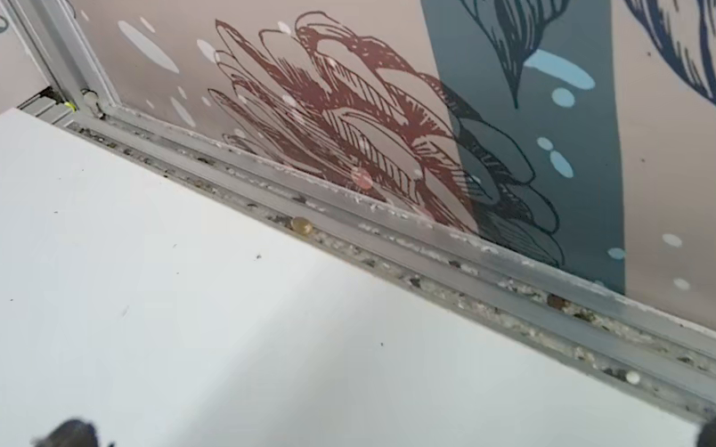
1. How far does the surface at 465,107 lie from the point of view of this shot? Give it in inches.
approximately 11.4 in
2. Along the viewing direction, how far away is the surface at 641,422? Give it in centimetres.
approximately 23.7 cm
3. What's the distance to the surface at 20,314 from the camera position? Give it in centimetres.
approximately 35.7 cm
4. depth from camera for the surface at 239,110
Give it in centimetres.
approximately 44.3 cm
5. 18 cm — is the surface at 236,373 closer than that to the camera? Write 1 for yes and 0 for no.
0
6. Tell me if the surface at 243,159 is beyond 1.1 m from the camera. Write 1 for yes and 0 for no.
0
